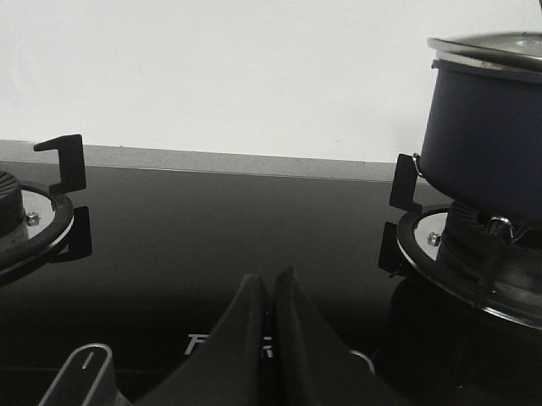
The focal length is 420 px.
**For the log: distance between point column 179, row 65 and point column 260, row 358? Use meters. Return JSON.**
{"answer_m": 0.487}

**How much distance lies between point column 268, row 337 and point column 58, row 360, point to point? Use meters. Return JSON.**
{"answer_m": 0.156}

**Find the real distance, not the image one, between point column 491, row 282 and point column 454, row 294. Use meters. Return JSON.**
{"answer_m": 0.024}

**What distance separates point column 179, row 65 from the camera? Use meters. Return JSON.**
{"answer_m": 0.518}

**Please report the distance between the lens and point column 454, row 294. Use meters. Return JSON.**
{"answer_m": 0.274}

**Please verify whether the lens is less than 0.78 m from point column 482, row 25. Return JSON.**
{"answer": true}

**From the camera's point of view, which is nearer: point column 268, row 337 or point column 491, row 282? Return JSON.**
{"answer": "point column 268, row 337"}

**Out of point column 260, row 358 and point column 58, row 360, which one is the farther away? Return JSON.**
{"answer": "point column 58, row 360"}

